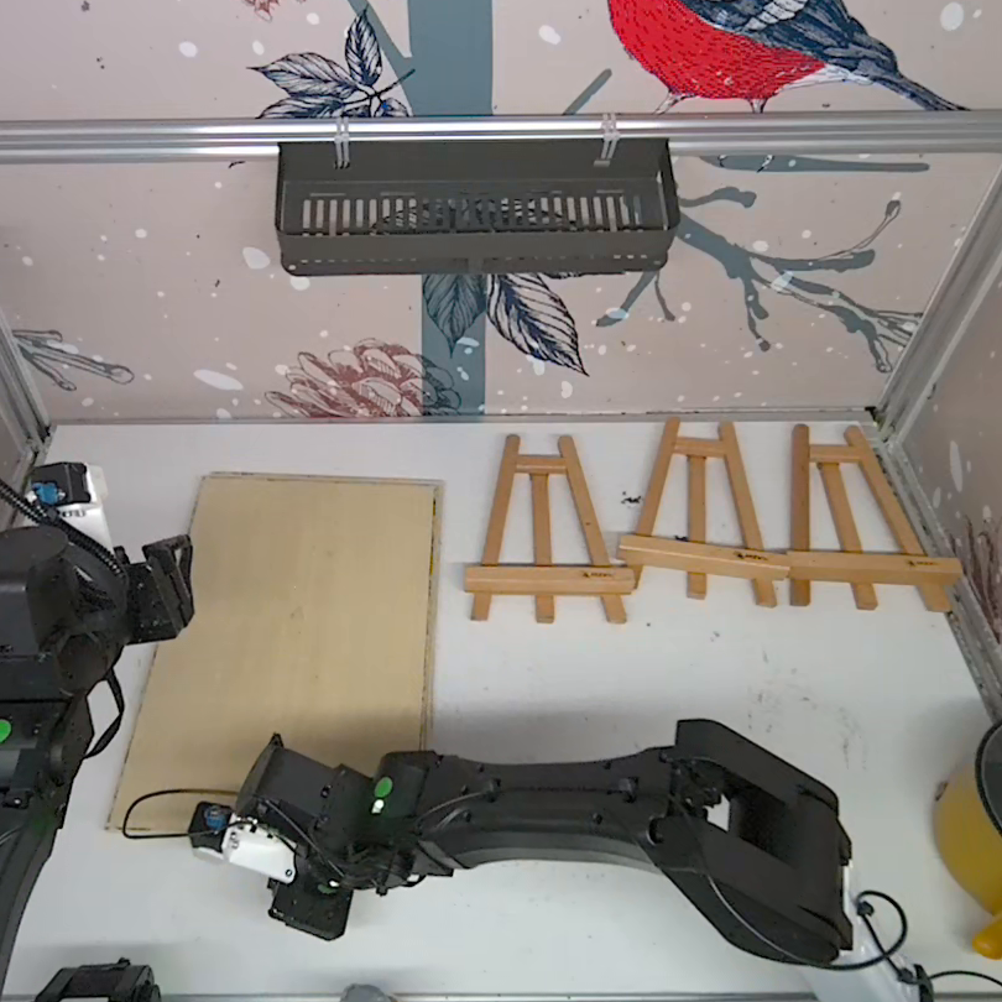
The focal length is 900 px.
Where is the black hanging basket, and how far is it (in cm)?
(339, 215), 95.3 cm
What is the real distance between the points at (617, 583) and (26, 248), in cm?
79.7
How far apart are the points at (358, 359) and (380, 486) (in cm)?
18.8
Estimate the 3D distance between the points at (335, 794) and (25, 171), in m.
0.78
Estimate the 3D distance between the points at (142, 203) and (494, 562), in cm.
58.5
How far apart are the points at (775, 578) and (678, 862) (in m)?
0.64
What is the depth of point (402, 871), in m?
0.61
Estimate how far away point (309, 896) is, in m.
0.73
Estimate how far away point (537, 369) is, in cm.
122.4
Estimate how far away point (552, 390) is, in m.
1.24
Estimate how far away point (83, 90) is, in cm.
91.8
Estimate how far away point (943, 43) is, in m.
0.90
